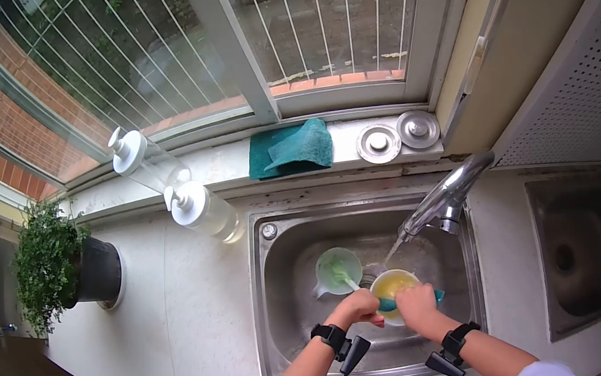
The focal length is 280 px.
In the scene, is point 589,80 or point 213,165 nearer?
point 589,80

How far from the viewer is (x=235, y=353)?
1.791 feet

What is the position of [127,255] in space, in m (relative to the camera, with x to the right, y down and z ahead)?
(-0.550, 0.183, 0.726)

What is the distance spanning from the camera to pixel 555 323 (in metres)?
0.359

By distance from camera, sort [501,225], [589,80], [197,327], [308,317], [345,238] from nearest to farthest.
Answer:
[589,80] < [501,225] < [197,327] < [308,317] < [345,238]

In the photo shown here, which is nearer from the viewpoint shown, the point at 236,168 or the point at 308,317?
the point at 236,168

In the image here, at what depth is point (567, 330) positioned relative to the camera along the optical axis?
1.117 ft

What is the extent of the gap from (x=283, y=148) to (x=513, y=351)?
524 millimetres

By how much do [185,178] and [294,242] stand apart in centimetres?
36.0

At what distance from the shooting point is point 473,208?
0.516 meters

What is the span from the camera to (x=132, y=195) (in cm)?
65.6

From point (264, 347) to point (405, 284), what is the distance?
13.53 inches

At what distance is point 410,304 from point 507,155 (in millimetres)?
350

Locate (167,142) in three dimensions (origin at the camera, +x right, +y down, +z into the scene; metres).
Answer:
(-0.311, -0.108, 0.586)

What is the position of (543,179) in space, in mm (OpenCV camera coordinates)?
(576, -37, 483)

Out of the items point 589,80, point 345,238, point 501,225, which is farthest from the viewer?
point 345,238

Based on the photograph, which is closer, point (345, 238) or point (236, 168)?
point (236, 168)

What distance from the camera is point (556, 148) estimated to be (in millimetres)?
383

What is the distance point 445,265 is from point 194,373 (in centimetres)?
71.0

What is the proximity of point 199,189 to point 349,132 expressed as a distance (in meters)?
0.306

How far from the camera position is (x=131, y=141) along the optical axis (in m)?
0.466

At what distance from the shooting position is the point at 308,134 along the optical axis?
501 mm

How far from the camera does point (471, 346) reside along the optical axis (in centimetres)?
29.7
